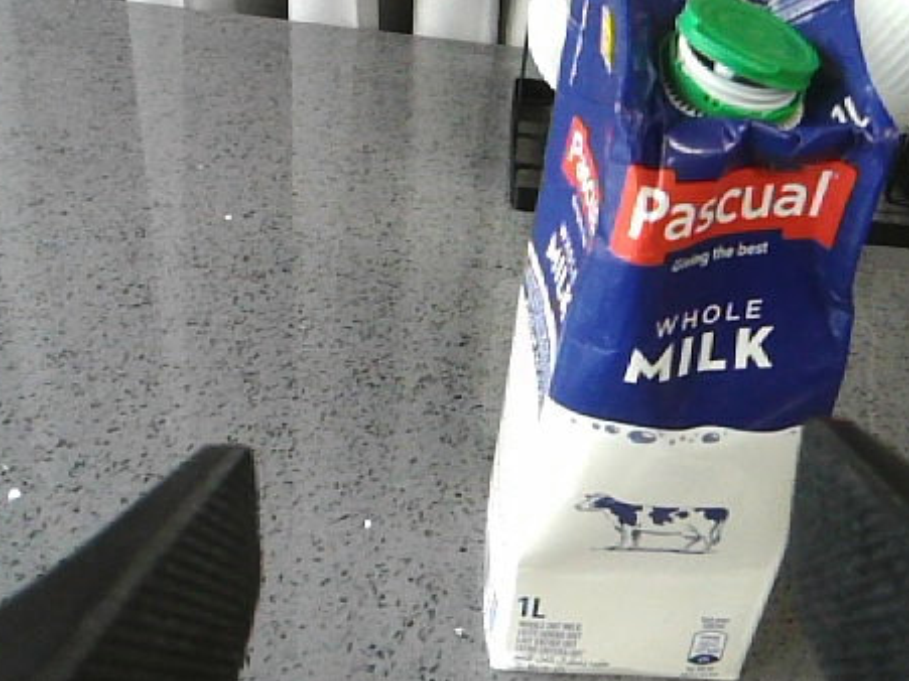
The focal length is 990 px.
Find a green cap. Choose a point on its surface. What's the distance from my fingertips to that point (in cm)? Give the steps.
Where the fingertips would meet: at (546, 529), depth ≈ 11.6 cm
Green cap: at (732, 31), depth ≈ 19.8 cm
Forward = object depth - fingertip depth = 19.8 - 11.6 = 8.2 cm
Right of the fingertips ≈ 3.7 cm
Down from the fingertips ≈ -7.6 cm
Straight-line distance = √(forward² + right² + down²) = √(8.2² + 3.7² + (-7.6)²) = 11.8 cm
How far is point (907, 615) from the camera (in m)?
0.088
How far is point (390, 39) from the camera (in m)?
0.660
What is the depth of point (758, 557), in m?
0.261
